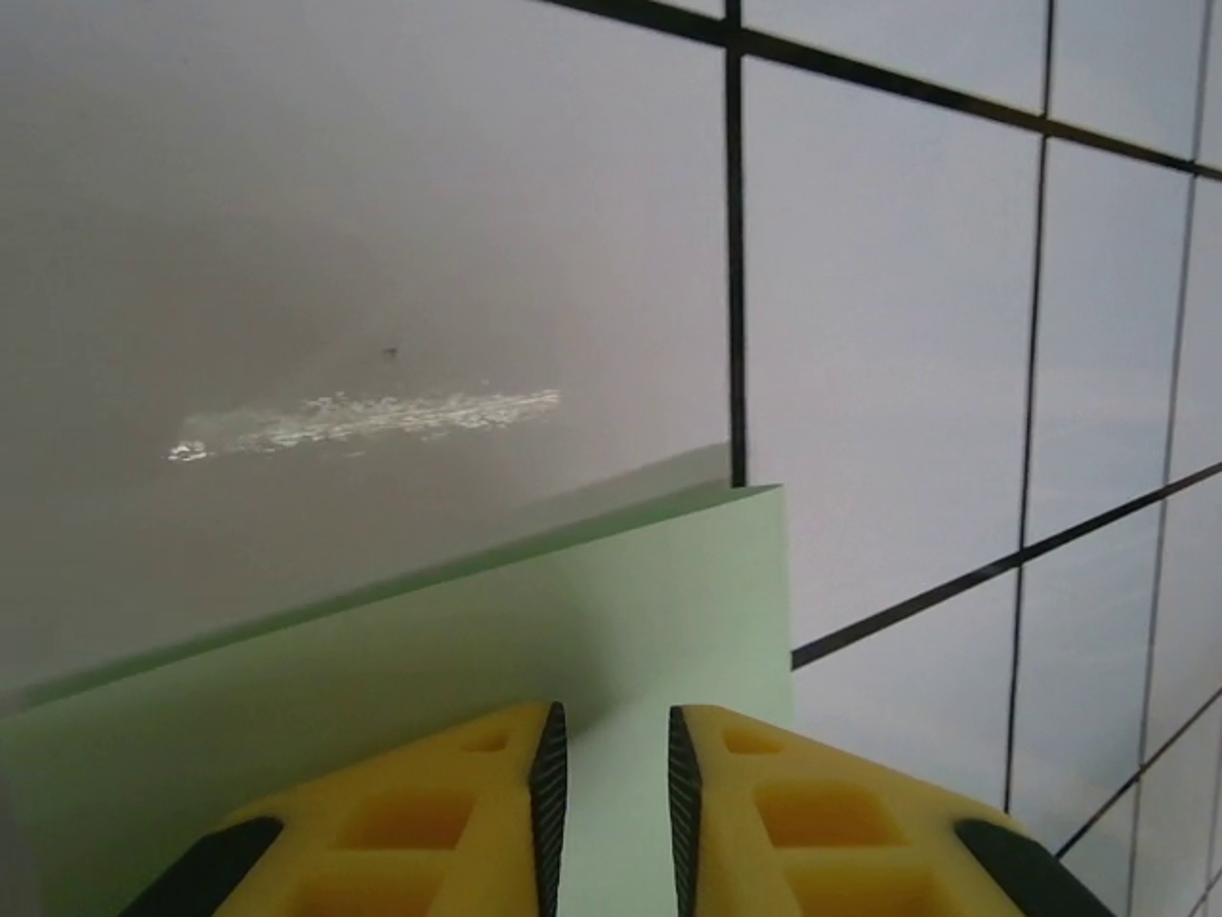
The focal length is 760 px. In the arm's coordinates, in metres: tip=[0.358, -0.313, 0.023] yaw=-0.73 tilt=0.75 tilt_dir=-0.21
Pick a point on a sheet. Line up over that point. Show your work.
Sheet: at (480, 652)
Where the gripper would land: (572, 711)
Gap right in the image ≈ -0.014 m
Gap up in the image ≈ 0.011 m
Image right, in the arm's axes = (cos(yaw), sin(yaw)) = (cos(-0.73), sin(-0.73)) = (0.745, -0.667)
Image up, in the arm's axes = (-sin(yaw), cos(yaw)) = (0.667, 0.745)
Move = gap right * image right + gap up * image up = -0.014 * (0.745, -0.667) + 0.011 * (0.667, 0.745) = (-0.003, 0.018) m
Goal = tip + move = (0.358, -0.313) + (-0.003, 0.018) = (0.355, -0.295) m
Distance to move = sqrt((-0.003)^2 + 0.018^2) = 0.018 m
Lined up before moving (within 0.02 m)? 0.018 < 0.02, so yes
